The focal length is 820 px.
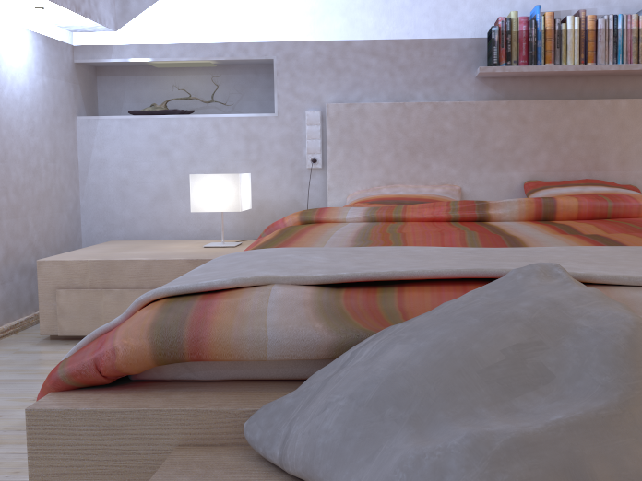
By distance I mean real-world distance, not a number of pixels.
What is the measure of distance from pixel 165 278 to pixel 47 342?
538 millimetres

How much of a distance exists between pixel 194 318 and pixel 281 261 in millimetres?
290

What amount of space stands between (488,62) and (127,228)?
6.57 feet

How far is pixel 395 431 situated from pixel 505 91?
333 centimetres

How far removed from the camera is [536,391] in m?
0.94

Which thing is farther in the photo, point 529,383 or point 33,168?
point 33,168

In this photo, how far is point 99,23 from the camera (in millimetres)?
3946

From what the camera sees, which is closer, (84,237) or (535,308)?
(535,308)

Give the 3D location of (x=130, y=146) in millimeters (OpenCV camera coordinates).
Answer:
(-965, -481, 4224)

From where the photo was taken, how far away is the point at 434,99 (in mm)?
4042

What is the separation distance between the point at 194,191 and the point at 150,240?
0.71 meters

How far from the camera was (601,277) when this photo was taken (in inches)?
51.0

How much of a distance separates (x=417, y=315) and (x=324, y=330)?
0.46 ft

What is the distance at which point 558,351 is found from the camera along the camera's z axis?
982 millimetres

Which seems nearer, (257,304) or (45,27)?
(257,304)

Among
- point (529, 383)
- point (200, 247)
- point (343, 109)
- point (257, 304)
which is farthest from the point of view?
point (343, 109)

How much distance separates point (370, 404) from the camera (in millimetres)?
958

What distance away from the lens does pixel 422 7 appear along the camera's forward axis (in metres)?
4.01

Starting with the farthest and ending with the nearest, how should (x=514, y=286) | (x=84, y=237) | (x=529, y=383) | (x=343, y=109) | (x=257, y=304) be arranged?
(x=84, y=237)
(x=343, y=109)
(x=257, y=304)
(x=514, y=286)
(x=529, y=383)

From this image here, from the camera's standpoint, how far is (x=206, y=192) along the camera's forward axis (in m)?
3.65

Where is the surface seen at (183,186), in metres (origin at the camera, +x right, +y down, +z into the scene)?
(-0.70, -0.27, 4.21)

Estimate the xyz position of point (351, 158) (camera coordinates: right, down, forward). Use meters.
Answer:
(0.15, -0.41, 4.01)

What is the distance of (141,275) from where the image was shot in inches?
130
